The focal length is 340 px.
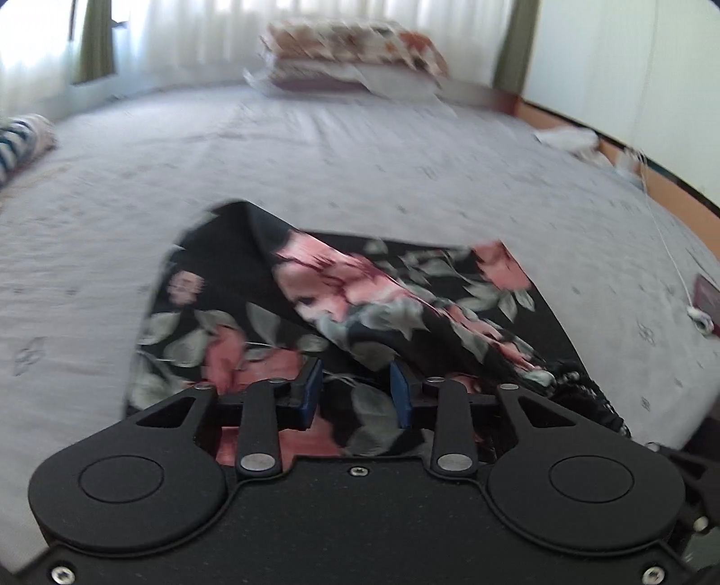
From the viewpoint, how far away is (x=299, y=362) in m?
0.183

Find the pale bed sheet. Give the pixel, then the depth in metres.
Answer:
(315,158), 0.527 metres

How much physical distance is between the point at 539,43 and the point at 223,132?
1.706 metres

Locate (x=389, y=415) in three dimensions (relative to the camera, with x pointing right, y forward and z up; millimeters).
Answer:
(17, 170, -70)

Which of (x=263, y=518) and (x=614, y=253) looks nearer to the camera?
(x=263, y=518)

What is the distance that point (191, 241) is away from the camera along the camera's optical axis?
0.780 ft

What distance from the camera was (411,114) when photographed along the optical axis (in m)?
1.034

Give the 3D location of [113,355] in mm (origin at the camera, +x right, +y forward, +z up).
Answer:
(-173, 188, -50)

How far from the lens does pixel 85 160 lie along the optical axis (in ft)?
1.607

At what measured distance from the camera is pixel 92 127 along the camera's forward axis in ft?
2.479

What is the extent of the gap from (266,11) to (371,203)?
4.925 ft

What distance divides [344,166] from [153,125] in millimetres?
601

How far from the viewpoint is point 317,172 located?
47.7cm

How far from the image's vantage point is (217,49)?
123.4cm

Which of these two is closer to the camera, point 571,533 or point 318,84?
point 571,533

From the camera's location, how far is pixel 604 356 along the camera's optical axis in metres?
0.246

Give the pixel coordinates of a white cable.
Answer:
[671,252]

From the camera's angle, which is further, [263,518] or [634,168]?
[634,168]

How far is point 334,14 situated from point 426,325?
68.03 inches
